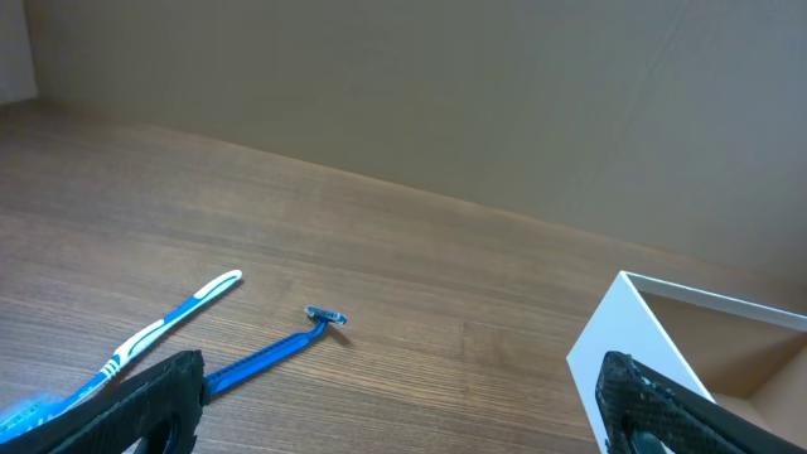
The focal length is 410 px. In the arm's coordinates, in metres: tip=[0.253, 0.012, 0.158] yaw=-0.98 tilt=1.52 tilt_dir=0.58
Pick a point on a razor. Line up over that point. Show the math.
Razor: at (272, 356)
Where the gripper would land: below the picture
Error right in the picture: about -0.056 m
Error up in the picture: about 0.148 m
Picture right, in the arm's axes = (cos(yaw), sin(yaw)) = (cos(-0.98), sin(-0.98)) = (0.557, -0.830)
Picture up, in the arm's axes = (-sin(yaw), cos(yaw)) = (0.830, 0.557)
Move = error right * picture right + error up * picture up = -0.056 * (0.557, -0.830) + 0.148 * (0.830, 0.557) = (0.092, 0.129) m
Target = tip + move = (0.253, 0.012) + (0.092, 0.129) = (0.345, 0.141) m
Length of the move = sqrt(0.092^2 + 0.129^2) = 0.158 m
Lined up to begin with (within 0.02 m)? 0.158 >= 0.02, so no
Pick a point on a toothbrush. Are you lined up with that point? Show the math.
Toothbrush: at (165, 324)
Where the gripper would land: below the picture
Error right in the picture: about -0.135 m
Error up in the picture: about 0.156 m
Picture right, in the arm's axes = (cos(yaw), sin(yaw)) = (cos(-0.98), sin(-0.98)) = (0.557, -0.830)
Picture up, in the arm's axes = (-sin(yaw), cos(yaw)) = (0.830, 0.557)
Move = error right * picture right + error up * picture up = -0.135 * (0.557, -0.830) + 0.156 * (0.830, 0.557) = (0.054, 0.199) m
Target = tip + move = (0.253, 0.012) + (0.054, 0.199) = (0.307, 0.211) m
Length of the move = sqrt(0.054^2 + 0.199^2) = 0.206 m
Lined up (within 0.02 m)? 0.206 >= 0.02, so no
